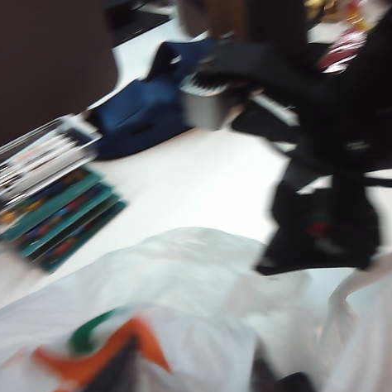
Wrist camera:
- the bag @ [204, 299] fingertip range: 28 centimeters
